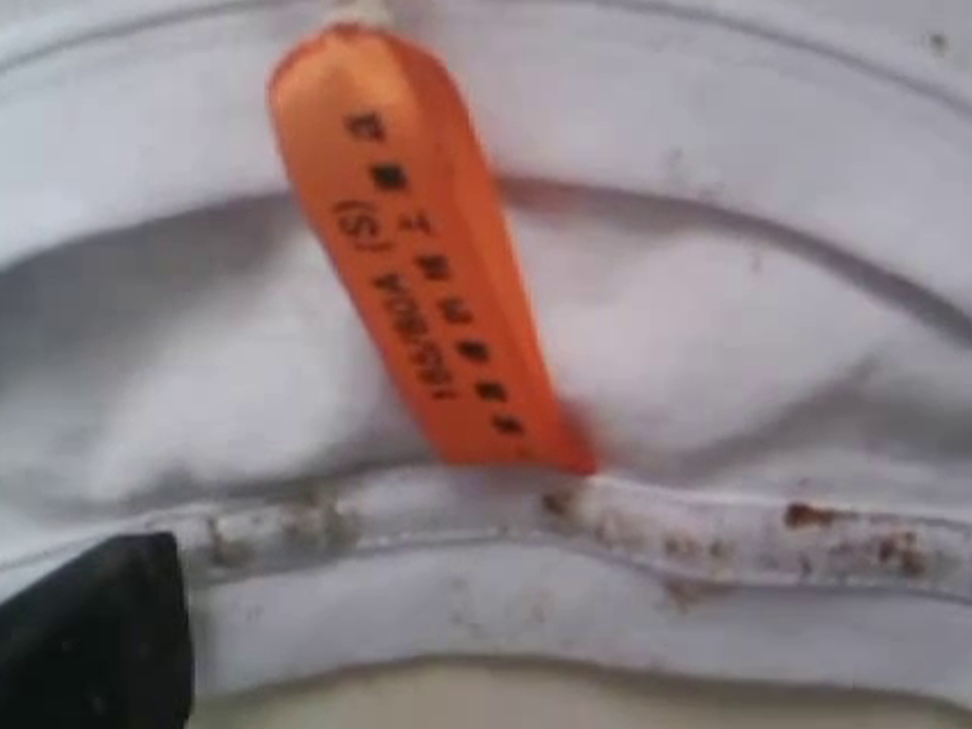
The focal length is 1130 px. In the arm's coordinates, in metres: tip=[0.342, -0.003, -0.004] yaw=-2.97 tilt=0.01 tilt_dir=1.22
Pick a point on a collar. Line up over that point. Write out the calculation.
Collar: at (699, 530)
Spot straight below the gripper: (643, 562)
Offset right in the picture ~ 0.007 m
Offset up in the picture ~ 0.005 m
Picture right, in the arm's axes = (cos(yaw), sin(yaw)) = (cos(-2.97), sin(-2.97)) = (-0.985, -0.171)
Picture up, in the arm's axes = (-sin(yaw), cos(yaw)) = (0.171, -0.985)
Move = offset right * picture right + offset up * picture up = 0.007 * (-0.985, -0.171) + 0.005 * (0.171, -0.985) = (-0.006, -0.006) m
Target = tip + move = (0.342, -0.003) + (-0.006, -0.006) = (0.336, -0.009) m
Distance to move = sqrt((-0.006)**2 + (-0.006)**2) = 0.008 m
Lined up to begin with (within 0.02 m)? 0.008 < 0.02, so yes
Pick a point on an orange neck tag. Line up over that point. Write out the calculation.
Orange neck tag: at (423, 251)
Spot straight below the gripper: (643, 562)
Offset right in the picture ~ -0.020 m
Offset up in the picture ~ 0.040 m
Picture right, in the arm's axes = (cos(yaw), sin(yaw)) = (cos(-2.97), sin(-2.97)) = (-0.985, -0.171)
Picture up, in the arm's axes = (-sin(yaw), cos(yaw)) = (0.171, -0.985)
Move = offset right * picture right + offset up * picture up = -0.020 * (-0.985, -0.171) + 0.040 * (0.171, -0.985) = (0.027, -0.036) m
Target = tip + move = (0.342, -0.003) + (0.027, -0.036) = (0.369, -0.039) m
Distance to move = sqrt(0.027**2 + (-0.036)**2) = 0.045 m
Lined up to begin with (within 0.02 m)? 0.045 >= 0.02, so no
